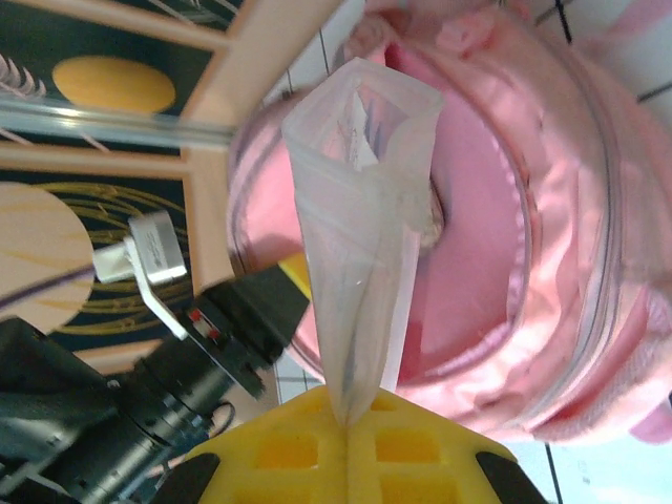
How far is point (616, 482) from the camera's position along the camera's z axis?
309 millimetres

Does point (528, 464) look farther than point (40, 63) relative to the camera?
No

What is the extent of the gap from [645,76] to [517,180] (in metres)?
0.13

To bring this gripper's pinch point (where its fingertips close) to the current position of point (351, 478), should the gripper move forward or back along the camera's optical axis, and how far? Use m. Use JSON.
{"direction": "back", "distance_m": 0.036}

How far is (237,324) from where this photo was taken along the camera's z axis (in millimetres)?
262

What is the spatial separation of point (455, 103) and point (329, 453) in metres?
0.28

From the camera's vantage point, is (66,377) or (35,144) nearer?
(66,377)

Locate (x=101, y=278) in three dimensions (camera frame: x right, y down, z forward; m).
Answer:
(-0.157, 0.015, 0.276)

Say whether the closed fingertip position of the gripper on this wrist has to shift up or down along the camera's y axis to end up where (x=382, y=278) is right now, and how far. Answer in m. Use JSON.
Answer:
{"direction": "up", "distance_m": 0.030}

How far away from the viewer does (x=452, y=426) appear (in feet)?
0.23

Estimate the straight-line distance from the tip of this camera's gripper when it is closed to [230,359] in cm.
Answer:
16.7

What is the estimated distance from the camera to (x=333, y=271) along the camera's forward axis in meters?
0.09

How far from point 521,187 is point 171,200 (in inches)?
27.47

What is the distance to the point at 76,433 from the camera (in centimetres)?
22.2

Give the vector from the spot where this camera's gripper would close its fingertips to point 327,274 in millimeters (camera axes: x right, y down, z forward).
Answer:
(-4, -31, -4)

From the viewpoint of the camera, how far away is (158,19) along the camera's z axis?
21.70 inches

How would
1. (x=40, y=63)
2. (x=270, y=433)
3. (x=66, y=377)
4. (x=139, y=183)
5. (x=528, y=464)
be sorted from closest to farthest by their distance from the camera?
(x=270, y=433), (x=66, y=377), (x=528, y=464), (x=40, y=63), (x=139, y=183)

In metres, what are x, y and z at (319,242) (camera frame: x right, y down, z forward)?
(-0.003, -0.003, 0.090)

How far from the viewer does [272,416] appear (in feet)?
0.25

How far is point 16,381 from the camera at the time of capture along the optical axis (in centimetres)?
19.7

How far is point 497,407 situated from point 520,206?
140 mm

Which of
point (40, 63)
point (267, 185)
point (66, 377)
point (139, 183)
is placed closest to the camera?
point (66, 377)

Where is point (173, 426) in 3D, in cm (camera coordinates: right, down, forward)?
(-9.7, 10.2, 24.6)

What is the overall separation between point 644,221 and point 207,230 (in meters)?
0.73

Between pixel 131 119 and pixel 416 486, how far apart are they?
2.788 ft

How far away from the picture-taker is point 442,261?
0.35 meters

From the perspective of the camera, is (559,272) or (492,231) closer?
(559,272)
